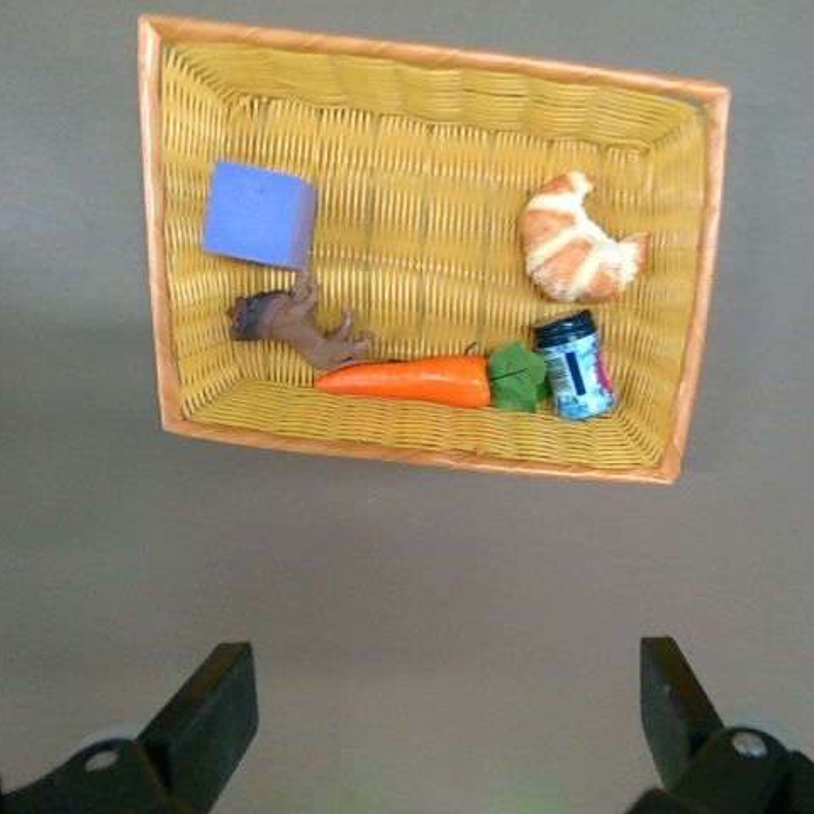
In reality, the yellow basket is 393 mm wide.
